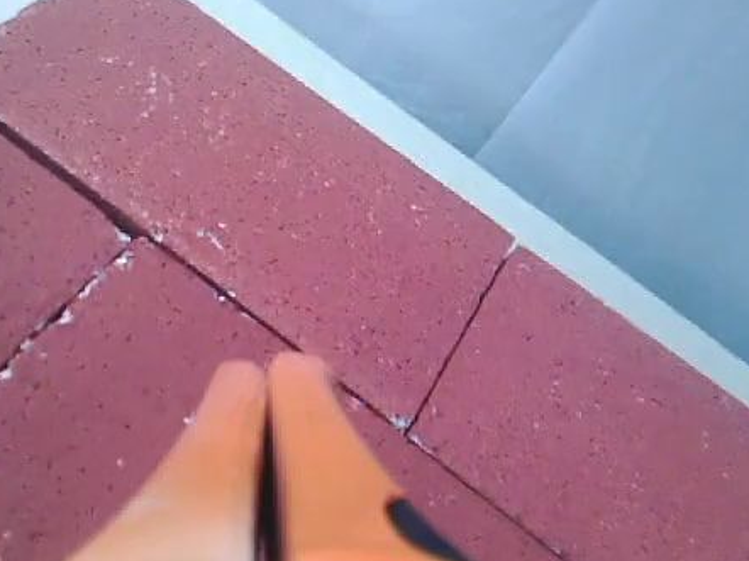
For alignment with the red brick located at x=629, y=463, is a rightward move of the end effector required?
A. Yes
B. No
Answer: A. Yes
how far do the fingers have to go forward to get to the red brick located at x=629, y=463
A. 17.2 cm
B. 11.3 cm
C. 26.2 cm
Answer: A. 17.2 cm
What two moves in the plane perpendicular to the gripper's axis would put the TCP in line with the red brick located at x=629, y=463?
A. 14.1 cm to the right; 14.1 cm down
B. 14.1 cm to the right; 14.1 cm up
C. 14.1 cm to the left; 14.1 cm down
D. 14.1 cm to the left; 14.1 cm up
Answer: A. 14.1 cm to the right; 14.1 cm down
